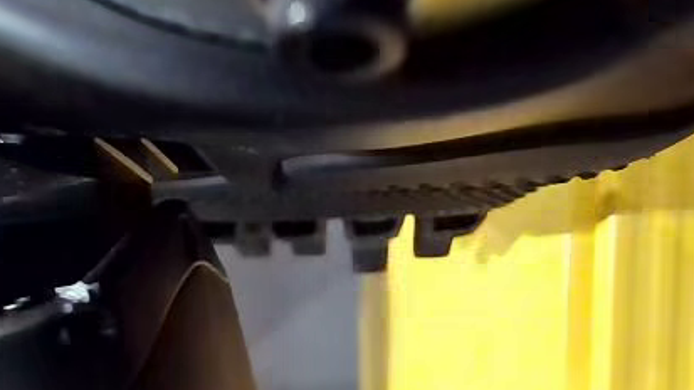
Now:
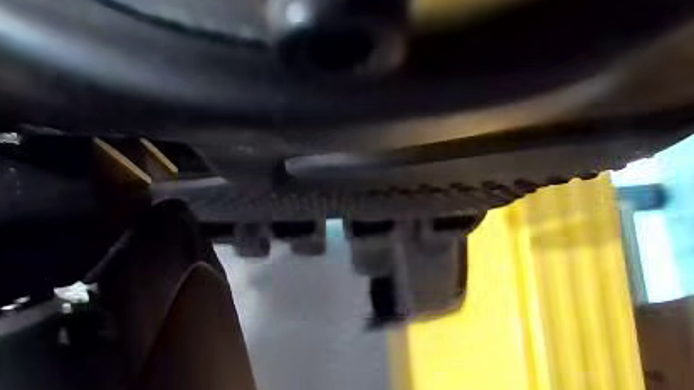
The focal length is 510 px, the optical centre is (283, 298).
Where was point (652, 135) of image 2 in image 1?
on the gripper
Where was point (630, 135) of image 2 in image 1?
on the gripper
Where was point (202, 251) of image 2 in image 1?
on the gripper
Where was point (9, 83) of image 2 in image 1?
on the gripper
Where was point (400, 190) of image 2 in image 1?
on the gripper
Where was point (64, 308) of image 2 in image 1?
on the gripper
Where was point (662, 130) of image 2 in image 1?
on the gripper
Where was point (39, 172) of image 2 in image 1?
on the gripper
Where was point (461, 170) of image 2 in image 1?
on the gripper
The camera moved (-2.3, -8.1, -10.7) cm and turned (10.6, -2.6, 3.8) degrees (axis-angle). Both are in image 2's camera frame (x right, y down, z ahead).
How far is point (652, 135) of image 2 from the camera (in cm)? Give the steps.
Same point in image 1: it moves with the camera, so can't triangulate
Depth ≈ 6.4 cm
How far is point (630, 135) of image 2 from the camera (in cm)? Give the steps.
Same point in image 1: it moves with the camera, so can't triangulate
Depth ≈ 6.4 cm
